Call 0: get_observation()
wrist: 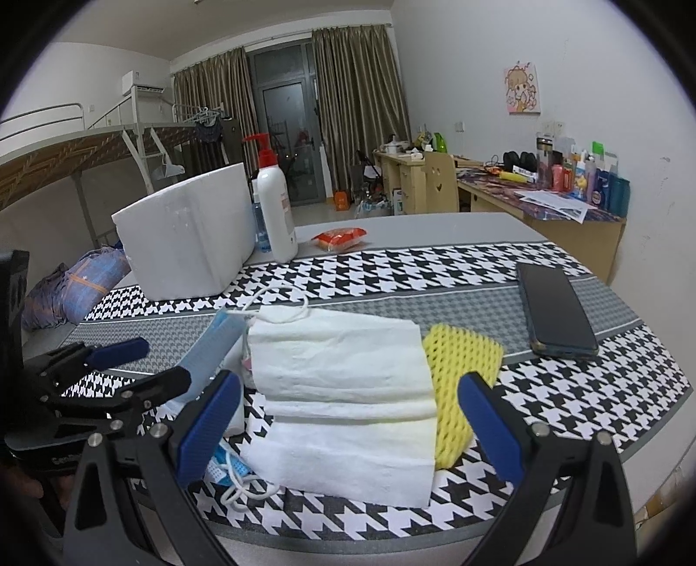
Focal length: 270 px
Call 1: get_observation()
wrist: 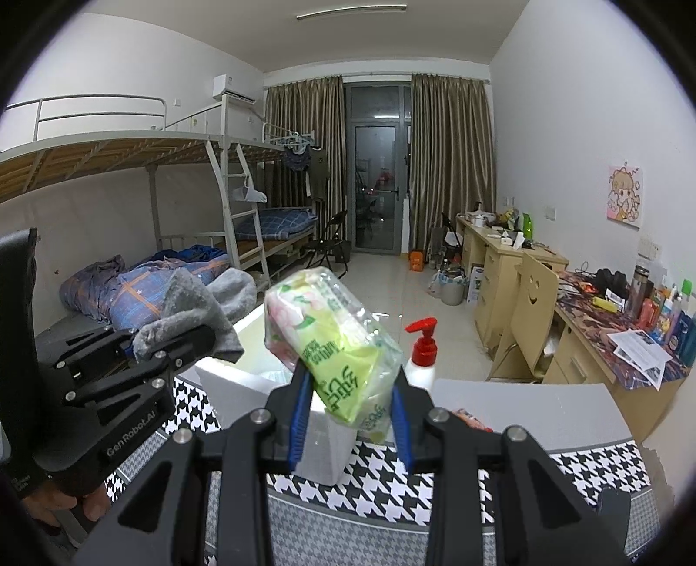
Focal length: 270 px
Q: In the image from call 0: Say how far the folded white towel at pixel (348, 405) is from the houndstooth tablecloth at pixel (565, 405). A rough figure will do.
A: approximately 166 mm
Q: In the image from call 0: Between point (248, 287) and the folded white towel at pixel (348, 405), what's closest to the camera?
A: the folded white towel at pixel (348, 405)
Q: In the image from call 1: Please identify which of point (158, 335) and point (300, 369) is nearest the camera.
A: point (300, 369)
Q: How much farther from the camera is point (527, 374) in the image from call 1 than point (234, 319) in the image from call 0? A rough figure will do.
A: 1161 mm
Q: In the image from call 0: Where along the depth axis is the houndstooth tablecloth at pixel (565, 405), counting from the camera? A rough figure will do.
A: approximately 140 mm
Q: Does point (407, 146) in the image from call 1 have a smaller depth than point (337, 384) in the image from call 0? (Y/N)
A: N
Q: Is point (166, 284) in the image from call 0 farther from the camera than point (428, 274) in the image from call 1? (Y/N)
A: N
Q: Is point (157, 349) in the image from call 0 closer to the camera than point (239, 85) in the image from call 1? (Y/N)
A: Y
